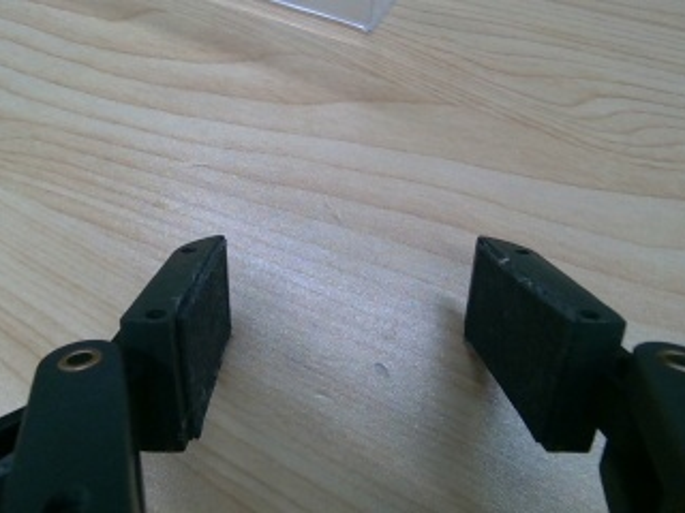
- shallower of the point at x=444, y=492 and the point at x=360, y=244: The point at x=444, y=492
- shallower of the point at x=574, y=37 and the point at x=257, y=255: The point at x=257, y=255
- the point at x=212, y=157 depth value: 5.3 inches
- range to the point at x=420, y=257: 4.9 inches
